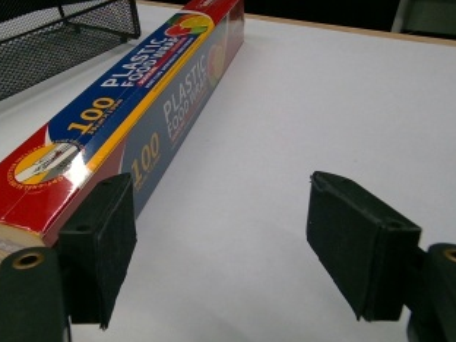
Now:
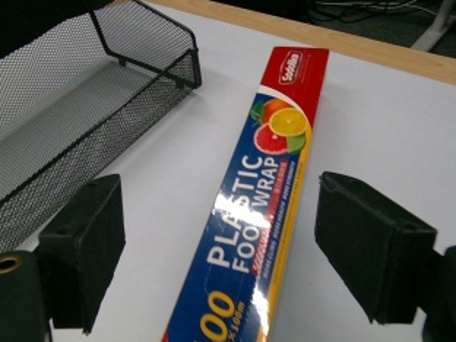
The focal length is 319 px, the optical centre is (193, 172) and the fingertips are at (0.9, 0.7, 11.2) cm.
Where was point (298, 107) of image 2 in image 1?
[208, 16]
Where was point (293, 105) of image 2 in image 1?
[203, 15]
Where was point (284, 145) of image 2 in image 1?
[188, 31]
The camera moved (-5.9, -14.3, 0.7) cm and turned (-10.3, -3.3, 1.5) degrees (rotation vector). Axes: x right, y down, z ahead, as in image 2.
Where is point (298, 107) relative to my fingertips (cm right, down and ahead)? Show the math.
In image 1: (208, 16)
Lens distortion: small
With the camera's turn undone = (208, 16) rotated by (10.3, 3.3, -1.5) degrees = (224, -64)
Parallax in y = -64 − 107 = -171 px
Pixels from centre = -64 − 172 = -236 px
Depth = (focal length × move down − pixels from centre × move ahead) ÷ parallax = (319 × (-14.3) − (-236) × 0.7) ÷ (-171) = (-4561.7 − (-165.2)) ÷ (-171) = -4396.5 ÷ (-171) = 25.7 cm
Right of the camera = (x − centre x) × depth ÷ focal length = (298 − 193) × 25.7 ÷ 319 = 8.5 cm
Down from the camera = (y − centre y) × depth ÷ focal length = (107 − 172) × 25.7 ÷ 319 = -5.2 cm
Offset = (right, down, depth) − fingertips = (8.5, -5.2, 25.7) − (0.9, 0.7, 11.2) = (7.6, -5.9, 14.5) cm
Between the fingers? no
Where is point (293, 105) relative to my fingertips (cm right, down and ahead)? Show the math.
In image 1: (203, 15)
Lens distortion: small
With the camera's turn undone = (203, 15) rotated by (10.3, 3.3, -1.5) degrees = (218, -65)
Parallax in y = -65 − 105 = -170 px
Pixels from centre = -65 − 172 = -237 px
Depth = (focal length × move down − pixels from centre × move ahead) ÷ parallax = (319 × (-14.3) − (-237) × 0.7) ÷ (-170) = (-4561.7 − (-165.9)) ÷ (-170) = -4395.8 ÷ (-170) = 25.9 cm
Right of the camera = (x − centre x) × depth ÷ focal length = (293 − 193) × 25.9 ÷ 319 = 8.1 cm
Down from the camera = (y − centre y) × depth ÷ focal length = (105 − 172) × 25.9 ÷ 319 = -5.4 cm
Offset = (right, down, depth) − fingertips = (8.1, -5.4, 25.9) − (0.9, 0.7, 11.2) = (7.2, -6.1, 14.7) cm
Between the fingers? no
